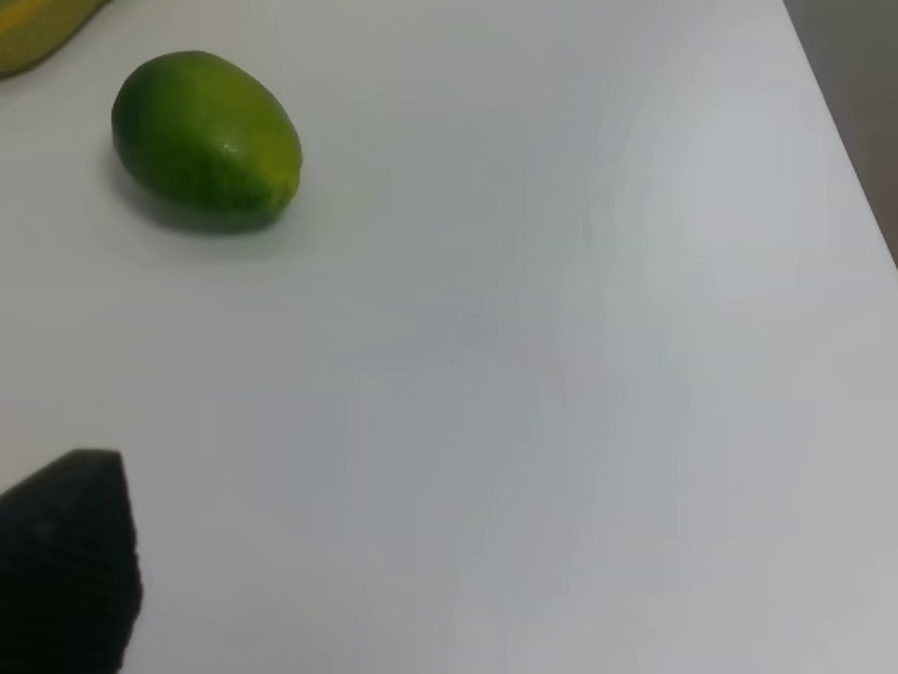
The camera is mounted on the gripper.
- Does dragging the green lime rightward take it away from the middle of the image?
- no
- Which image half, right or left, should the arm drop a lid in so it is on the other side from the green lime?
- right
